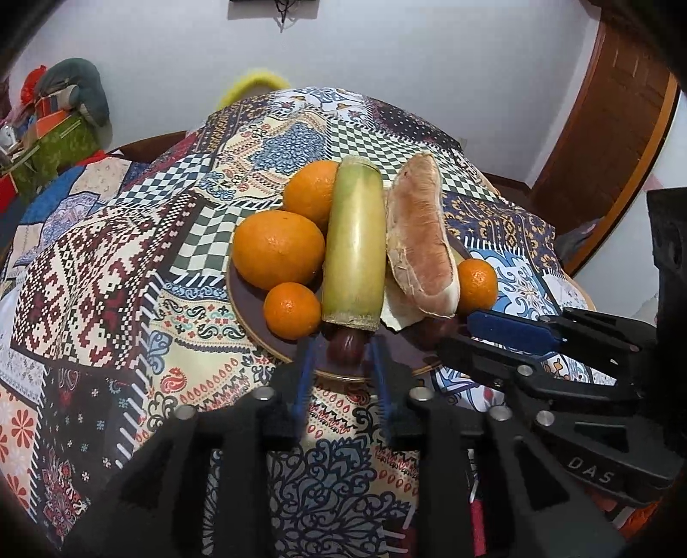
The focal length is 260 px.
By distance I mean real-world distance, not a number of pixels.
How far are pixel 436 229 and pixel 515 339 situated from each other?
0.078 m

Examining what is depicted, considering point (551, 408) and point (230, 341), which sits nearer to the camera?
point (551, 408)

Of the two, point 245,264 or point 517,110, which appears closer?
point 245,264

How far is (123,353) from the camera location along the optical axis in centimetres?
11.9

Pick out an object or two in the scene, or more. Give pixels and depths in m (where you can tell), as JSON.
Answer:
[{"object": "wooden door", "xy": [601, 129]}, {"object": "patchwork cloth", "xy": [129, 279], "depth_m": 0.146}, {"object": "dark red fruit", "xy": [346, 347], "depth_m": 0.136}, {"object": "pomelo wedge", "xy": [421, 241], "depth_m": 0.146}, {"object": "dark brown plate", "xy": [251, 309], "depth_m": 0.155}]

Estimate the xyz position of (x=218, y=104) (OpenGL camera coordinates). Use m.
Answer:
(-0.633, 0.864, -1.009)

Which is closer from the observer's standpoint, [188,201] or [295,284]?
[295,284]

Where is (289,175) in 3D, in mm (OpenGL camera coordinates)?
(-62, 115, -280)

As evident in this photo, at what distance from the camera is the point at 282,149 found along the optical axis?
31.7 cm

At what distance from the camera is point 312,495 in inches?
3.90

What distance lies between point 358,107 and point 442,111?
1.177 metres

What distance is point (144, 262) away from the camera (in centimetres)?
15.6

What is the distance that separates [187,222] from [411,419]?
23.2cm

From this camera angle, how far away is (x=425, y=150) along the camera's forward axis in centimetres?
43.7

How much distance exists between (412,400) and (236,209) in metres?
0.229

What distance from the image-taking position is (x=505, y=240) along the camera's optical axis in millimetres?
271

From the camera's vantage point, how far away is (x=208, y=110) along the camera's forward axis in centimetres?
101.2

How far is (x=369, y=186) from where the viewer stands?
162 mm
